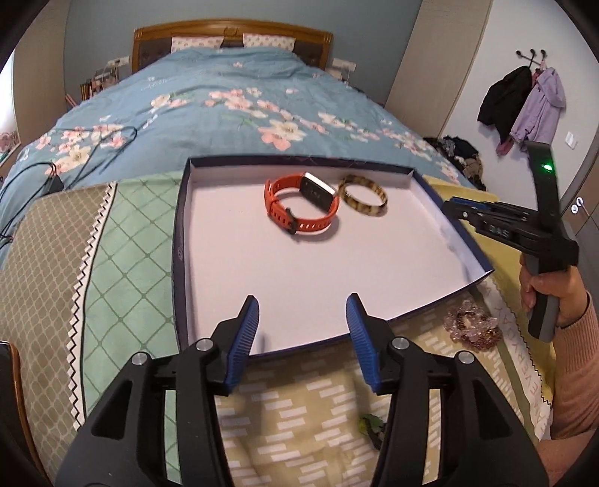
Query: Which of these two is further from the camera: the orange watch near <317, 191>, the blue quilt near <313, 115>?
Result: The more distant is the blue quilt.
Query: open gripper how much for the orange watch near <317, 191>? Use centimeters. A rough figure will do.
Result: 7 cm, roughly.
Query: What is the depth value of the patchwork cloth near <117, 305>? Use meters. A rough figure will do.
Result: 0.12 m.
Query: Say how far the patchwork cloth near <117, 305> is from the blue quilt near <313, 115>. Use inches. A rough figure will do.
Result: Looks like 31 in.
